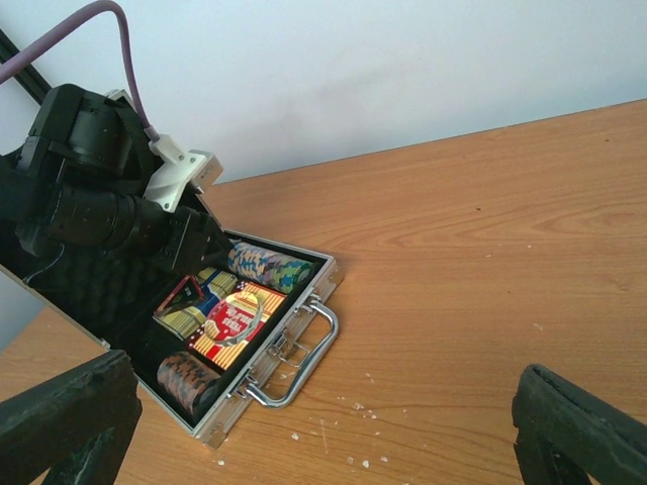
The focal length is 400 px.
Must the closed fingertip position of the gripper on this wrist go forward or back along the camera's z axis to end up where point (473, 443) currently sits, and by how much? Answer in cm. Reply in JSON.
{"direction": "forward", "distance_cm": 16.4}

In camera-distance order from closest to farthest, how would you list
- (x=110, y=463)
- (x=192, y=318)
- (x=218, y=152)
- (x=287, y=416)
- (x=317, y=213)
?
1. (x=110, y=463)
2. (x=287, y=416)
3. (x=192, y=318)
4. (x=317, y=213)
5. (x=218, y=152)

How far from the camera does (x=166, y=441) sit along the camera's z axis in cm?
36.5

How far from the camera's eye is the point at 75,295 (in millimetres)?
433

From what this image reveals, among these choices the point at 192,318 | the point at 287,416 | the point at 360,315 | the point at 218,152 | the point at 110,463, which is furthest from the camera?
the point at 218,152

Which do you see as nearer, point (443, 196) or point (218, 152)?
point (443, 196)

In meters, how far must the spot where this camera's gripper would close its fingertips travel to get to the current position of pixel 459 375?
0.235

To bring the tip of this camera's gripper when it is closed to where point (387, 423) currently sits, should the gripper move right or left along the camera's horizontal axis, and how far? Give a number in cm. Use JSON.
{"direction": "right", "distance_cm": 4.6}

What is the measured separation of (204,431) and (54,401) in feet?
0.950

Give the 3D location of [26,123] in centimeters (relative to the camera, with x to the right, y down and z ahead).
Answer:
(-55.7, -21.9, 73.4)

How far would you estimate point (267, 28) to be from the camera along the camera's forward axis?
534 millimetres

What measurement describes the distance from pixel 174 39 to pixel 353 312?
49.4 cm

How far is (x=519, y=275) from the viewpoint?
0.338 m

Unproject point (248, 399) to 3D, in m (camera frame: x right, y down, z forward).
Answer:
(-0.066, 0.140, 0.348)

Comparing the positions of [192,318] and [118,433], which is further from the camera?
[192,318]

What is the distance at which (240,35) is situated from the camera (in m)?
0.553

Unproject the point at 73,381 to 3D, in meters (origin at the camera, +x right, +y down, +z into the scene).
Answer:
(-0.048, 0.027, 0.074)

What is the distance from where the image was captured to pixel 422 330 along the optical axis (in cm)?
33.9

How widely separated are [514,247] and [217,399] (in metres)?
0.296

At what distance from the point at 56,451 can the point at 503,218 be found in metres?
0.398

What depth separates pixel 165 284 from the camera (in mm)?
493

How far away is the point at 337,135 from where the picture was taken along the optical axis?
62.6cm

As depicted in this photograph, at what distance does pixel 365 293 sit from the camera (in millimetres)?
396

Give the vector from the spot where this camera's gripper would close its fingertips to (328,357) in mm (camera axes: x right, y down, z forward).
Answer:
(3, 74, 264)

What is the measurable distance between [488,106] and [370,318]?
339 millimetres

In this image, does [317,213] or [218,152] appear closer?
[317,213]

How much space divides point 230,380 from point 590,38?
518mm
